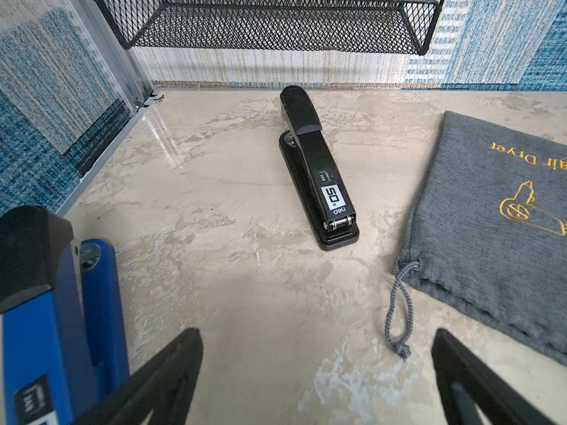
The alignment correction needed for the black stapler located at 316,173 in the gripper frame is 0.1 cm left and 2.4 cm up.
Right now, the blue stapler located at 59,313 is 14.2 cm from the gripper tips.
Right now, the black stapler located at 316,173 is 12.2 cm from the gripper tips.
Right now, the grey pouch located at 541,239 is 21.8 cm from the gripper tips.
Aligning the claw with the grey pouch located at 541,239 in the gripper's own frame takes 18.9 cm right and 2.6 cm down.
